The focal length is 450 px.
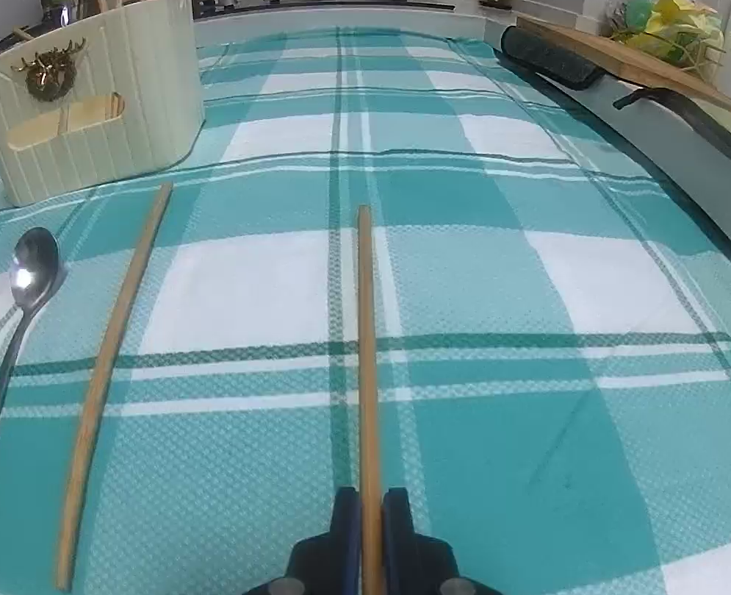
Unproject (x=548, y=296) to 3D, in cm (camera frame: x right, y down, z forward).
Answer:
(8.0, -0.2, 18.8)

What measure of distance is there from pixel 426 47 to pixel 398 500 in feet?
2.232

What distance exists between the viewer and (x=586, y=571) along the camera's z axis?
0.328 feet

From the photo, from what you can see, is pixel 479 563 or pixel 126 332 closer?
pixel 479 563

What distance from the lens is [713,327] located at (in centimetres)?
17.9

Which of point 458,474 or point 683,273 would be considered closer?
point 458,474

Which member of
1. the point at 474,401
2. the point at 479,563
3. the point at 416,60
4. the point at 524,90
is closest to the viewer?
the point at 479,563

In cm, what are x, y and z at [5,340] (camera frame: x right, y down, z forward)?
(-17.3, 1.1, 16.6)

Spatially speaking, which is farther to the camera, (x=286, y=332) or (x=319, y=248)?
(x=319, y=248)

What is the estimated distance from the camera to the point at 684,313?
18.5 centimetres

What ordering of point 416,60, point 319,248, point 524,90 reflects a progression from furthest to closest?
point 416,60 > point 524,90 > point 319,248

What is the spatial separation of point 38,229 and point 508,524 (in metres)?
0.252

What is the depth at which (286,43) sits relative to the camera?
2.059ft

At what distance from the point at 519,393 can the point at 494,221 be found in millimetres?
114

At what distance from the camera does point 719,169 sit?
8.94 inches

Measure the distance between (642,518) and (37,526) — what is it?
19.8 cm

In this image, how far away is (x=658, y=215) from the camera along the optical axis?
0.260 meters

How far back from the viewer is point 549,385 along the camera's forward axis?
0.152 metres

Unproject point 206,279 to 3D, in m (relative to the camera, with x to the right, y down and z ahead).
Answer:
(-0.071, -0.010, 0.195)

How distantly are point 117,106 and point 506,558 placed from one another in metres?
0.319

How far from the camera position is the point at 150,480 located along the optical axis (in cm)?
12.1

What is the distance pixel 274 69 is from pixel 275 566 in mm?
537

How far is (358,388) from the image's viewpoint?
0.151m
